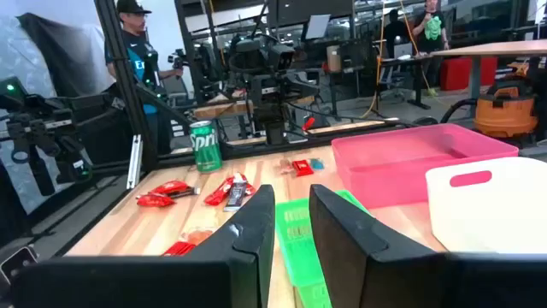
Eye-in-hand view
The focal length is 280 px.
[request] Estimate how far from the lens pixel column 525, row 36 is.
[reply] 135.7 inches
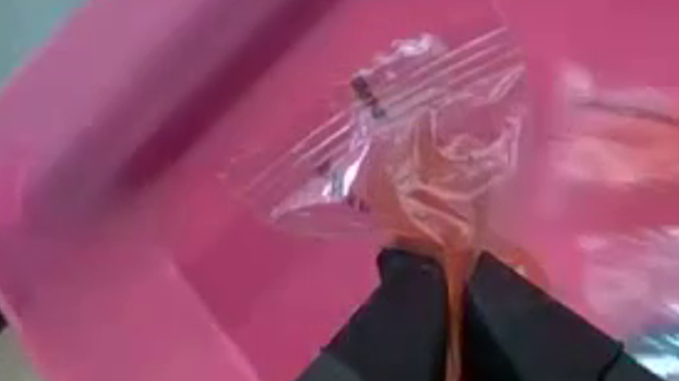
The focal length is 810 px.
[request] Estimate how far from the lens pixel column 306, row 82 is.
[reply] 9.0 inches
